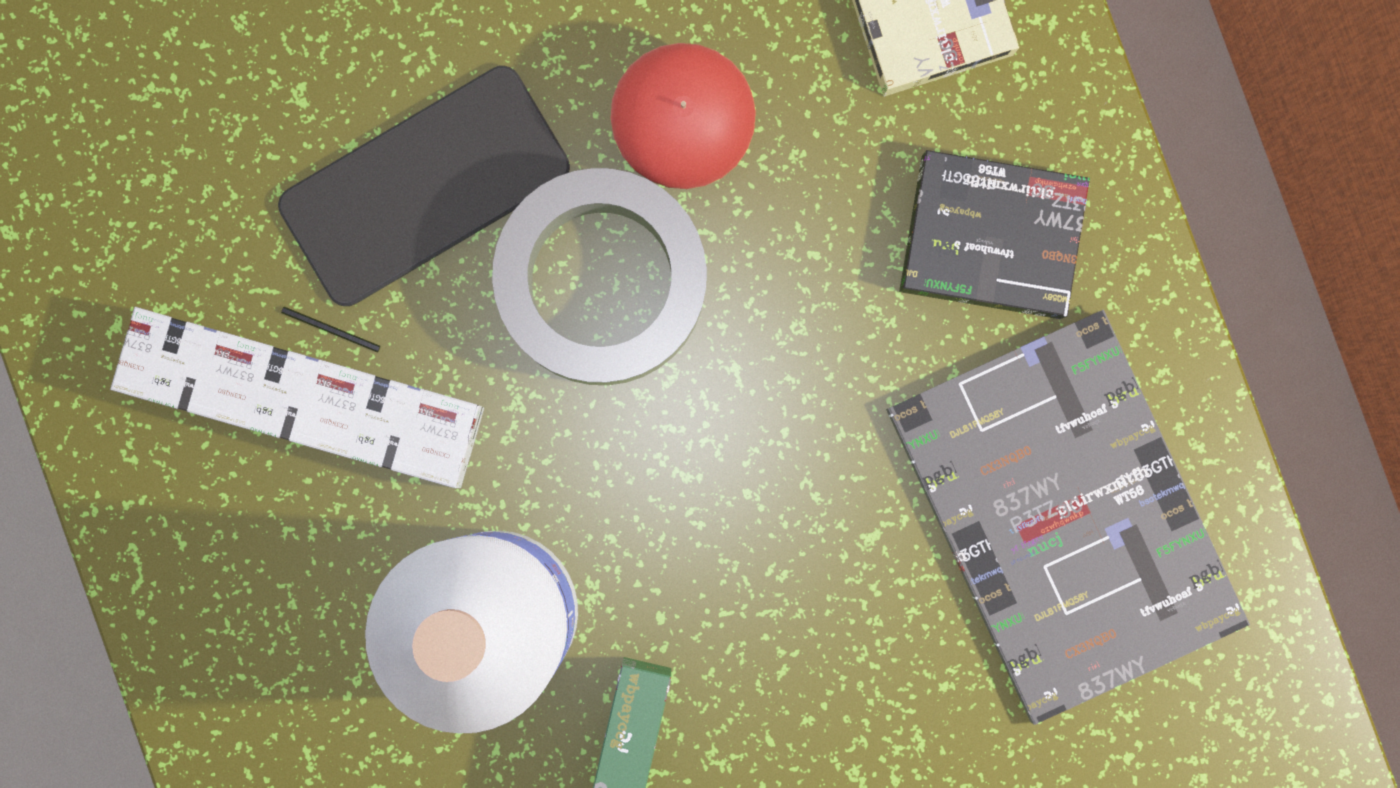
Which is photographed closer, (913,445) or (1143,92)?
(913,445)

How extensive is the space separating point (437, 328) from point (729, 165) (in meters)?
0.184

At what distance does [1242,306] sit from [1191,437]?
711mm

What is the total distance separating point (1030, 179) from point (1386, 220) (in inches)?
22.00

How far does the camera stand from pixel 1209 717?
141.9cm

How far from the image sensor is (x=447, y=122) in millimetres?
1417

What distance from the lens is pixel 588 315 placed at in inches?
56.01

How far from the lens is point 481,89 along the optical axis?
1418 mm

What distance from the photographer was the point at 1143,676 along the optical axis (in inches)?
55.86

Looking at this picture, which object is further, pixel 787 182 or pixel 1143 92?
pixel 1143 92

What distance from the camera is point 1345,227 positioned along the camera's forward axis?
196.9cm

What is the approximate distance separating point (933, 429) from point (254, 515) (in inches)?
14.57

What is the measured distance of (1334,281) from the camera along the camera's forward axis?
6.726 feet

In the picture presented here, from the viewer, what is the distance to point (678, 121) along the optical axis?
1.356 meters

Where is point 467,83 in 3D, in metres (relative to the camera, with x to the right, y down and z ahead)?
(-0.126, -0.169, 1.420)

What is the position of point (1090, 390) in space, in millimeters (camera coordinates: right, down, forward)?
(210, -2, 1409)

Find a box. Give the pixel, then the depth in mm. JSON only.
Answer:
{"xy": [994, 234], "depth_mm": 1399}

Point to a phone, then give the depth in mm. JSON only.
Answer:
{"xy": [422, 186], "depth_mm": 1416}
